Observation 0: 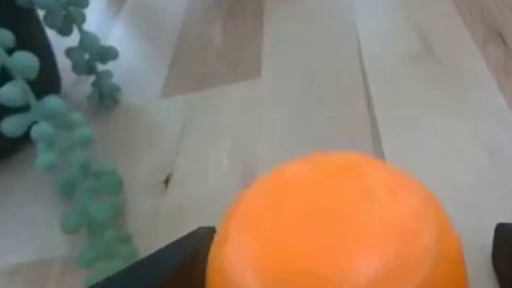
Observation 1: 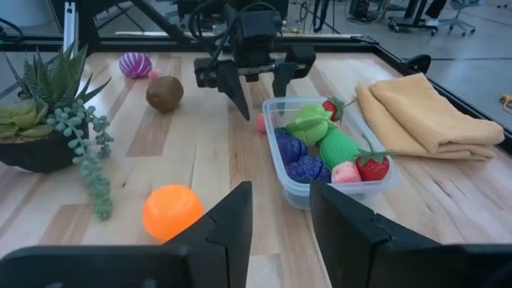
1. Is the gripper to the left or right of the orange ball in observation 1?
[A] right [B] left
A
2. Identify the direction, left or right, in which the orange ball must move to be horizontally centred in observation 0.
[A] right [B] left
B
